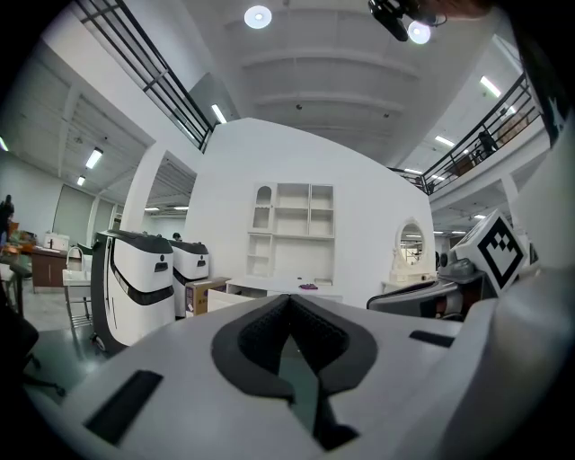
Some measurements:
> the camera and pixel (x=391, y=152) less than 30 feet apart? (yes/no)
Yes
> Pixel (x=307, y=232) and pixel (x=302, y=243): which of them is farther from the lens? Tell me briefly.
It would be pixel (x=302, y=243).
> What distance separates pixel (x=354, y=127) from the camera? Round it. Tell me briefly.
About 12 feet.
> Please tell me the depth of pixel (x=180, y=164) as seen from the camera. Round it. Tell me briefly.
It's 6 feet away.
